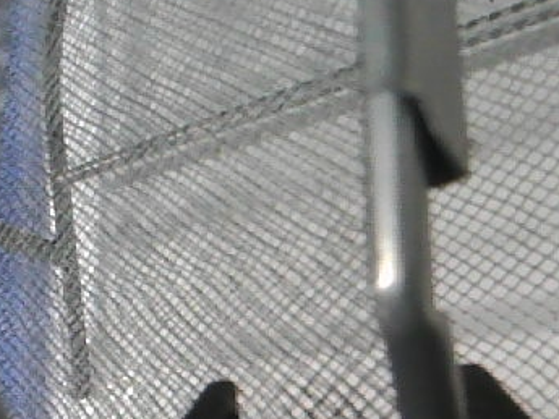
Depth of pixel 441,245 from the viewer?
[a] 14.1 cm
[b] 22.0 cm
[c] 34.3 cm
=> b
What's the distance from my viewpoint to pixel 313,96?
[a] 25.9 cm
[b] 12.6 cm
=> a
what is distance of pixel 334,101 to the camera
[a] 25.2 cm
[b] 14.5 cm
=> a
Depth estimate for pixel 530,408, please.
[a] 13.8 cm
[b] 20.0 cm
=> b
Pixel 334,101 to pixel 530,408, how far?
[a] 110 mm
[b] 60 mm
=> a
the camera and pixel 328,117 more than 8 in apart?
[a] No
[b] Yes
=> b
